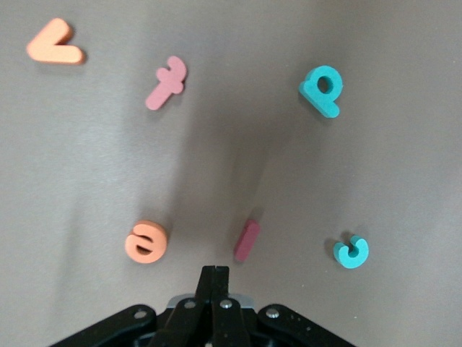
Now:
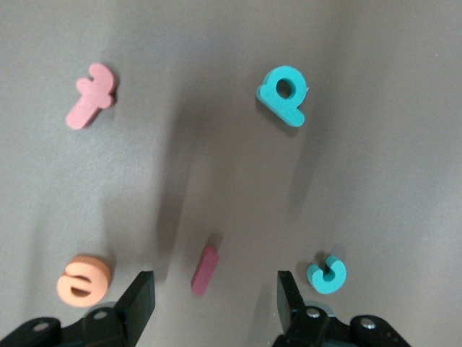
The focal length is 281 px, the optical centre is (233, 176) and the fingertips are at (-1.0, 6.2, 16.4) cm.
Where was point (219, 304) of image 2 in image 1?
[256, 272]
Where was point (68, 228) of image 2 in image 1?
[135, 194]
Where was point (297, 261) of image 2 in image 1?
[325, 237]
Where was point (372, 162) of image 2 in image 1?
[395, 153]
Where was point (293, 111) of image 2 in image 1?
[330, 104]
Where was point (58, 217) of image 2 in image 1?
[129, 184]
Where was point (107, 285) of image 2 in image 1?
[165, 247]
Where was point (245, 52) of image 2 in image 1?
[292, 52]
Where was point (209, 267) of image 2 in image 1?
[250, 238]
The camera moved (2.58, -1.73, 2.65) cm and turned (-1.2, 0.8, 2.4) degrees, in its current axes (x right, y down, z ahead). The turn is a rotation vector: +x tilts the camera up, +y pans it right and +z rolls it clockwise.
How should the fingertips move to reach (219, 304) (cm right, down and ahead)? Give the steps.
Same point in image 1: (256, 272)
Lens distortion: small
Corrected for the turn = (256, 272) rotated by (1.2, -0.8, -2.4) degrees = (256, 264)
Disparity in y = 264 − 304 = -40 px
Pixels from centre = 264 − 176 = 88 px
Depth = (focal length × move down − pixels from centre × move ahead) ÷ disparity = (281 × (-1.73) − 88 × 2.65) ÷ (-40) = (-486.13 − 233.2) ÷ (-40) = -719.33 ÷ (-40) = 18.0 cm
Right of the camera = (x − centre x) × depth ÷ focal length = (219 − 233) × 18.0 ÷ 281 = -0.9 cm
Down from the camera = (y − centre y) × depth ÷ focal length = (304 − 176) × 18.0 ÷ 281 = 8.2 cm
From the fingertips = (right, down, depth) − fingertips = (-0.9, 8.2, 18.0) − (-1.0, 6.2, 16.4) = (0.1, 2.0, 1.6) cm
Is that point where the fingertips would close? no
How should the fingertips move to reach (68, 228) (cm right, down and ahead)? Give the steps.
Same point in image 1: (135, 194)
Lens distortion: small
Corrected for the turn = (135, 194) rotated by (1.2, -0.8, -2.4) degrees = (131, 192)
Disparity in x = 131 − 68 = 63 px
Pixels from centre = 131 − 233 = -102 px
Depth = (focal length × move right − pixels from centre × move ahead) ÷ disparity = (281 × 2.58 − (-102) × 2.65) ÷ 63 = (724.98 − (-270.3)) ÷ 63 = 995.28 ÷ 63 = 15.8 cm
Right of the camera = (x − centre x) × depth ÷ focal length = (68 − 233) × 15.8 ÷ 281 = -9.3 cm
Down from the camera = (y − centre y) × depth ÷ focal length = (228 − 176) × 15.8 ÷ 281 = 2.9 cm
From the fingertips = (right, down, depth) − fingertips = (-9.3, 2.9, 15.8) − (-1.0, 6.2, 16.4) = (-8.3, -3.3, -0.6) cm
Is that point where the fingertips would close? no
